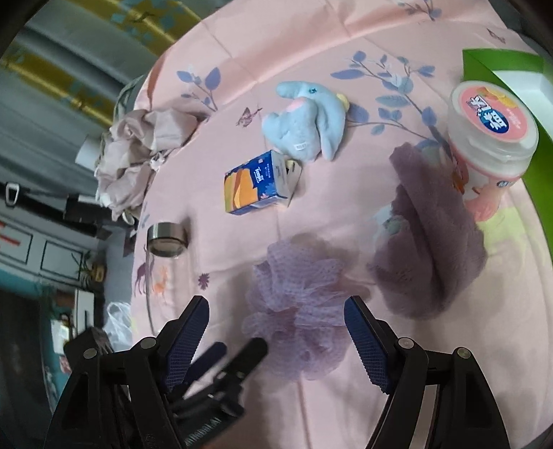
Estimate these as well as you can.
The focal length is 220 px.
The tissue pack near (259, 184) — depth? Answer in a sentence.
I'd estimate 220 mm.
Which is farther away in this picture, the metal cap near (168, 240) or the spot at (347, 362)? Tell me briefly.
Probably the metal cap near (168, 240).
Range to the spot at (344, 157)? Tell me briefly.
Approximately 233 mm.
